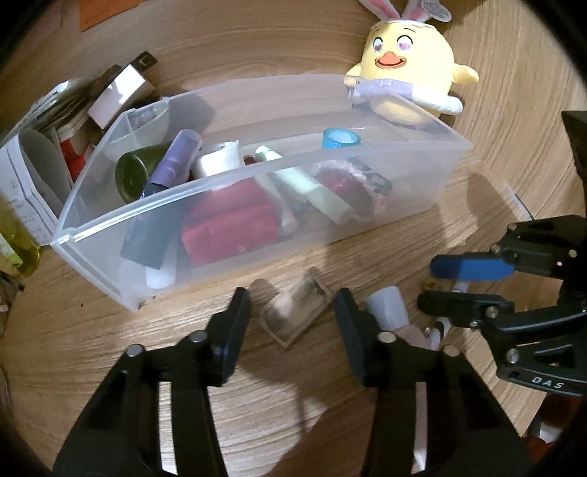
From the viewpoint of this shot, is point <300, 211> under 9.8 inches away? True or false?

True

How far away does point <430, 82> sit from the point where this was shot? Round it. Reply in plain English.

About 8 inches.

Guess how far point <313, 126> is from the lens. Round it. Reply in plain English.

The depth is 10 inches.

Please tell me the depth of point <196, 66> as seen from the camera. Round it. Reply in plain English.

Somewhere near 9 inches.

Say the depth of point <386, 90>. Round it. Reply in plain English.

The camera is 7 inches from point <386, 90>.

